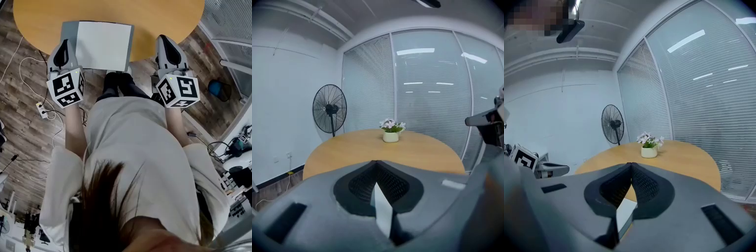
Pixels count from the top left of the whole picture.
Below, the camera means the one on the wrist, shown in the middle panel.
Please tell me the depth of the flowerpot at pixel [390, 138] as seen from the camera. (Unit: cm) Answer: around 55 centimeters
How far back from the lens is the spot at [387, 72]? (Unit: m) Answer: around 0.95 meters
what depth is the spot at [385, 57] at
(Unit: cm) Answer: around 90 centimeters
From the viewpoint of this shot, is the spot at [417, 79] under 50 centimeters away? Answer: no
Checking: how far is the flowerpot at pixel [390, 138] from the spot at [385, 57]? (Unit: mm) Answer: around 1211 millimeters
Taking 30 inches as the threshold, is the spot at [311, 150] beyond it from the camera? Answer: yes
